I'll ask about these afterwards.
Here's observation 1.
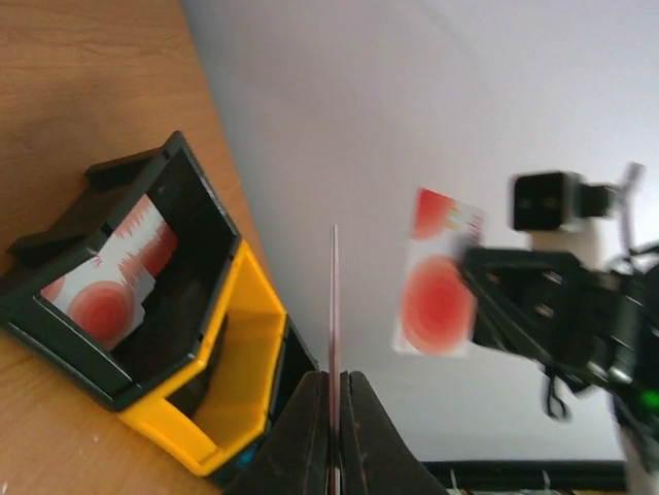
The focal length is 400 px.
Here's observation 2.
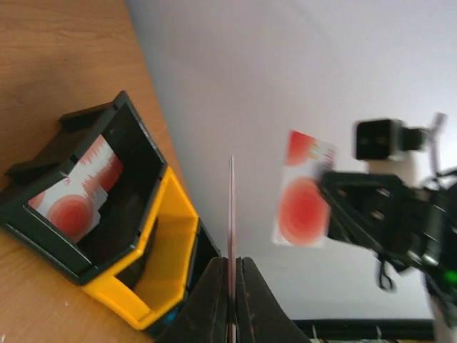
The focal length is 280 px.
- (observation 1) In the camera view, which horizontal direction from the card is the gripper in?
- left
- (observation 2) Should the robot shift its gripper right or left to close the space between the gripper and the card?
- right
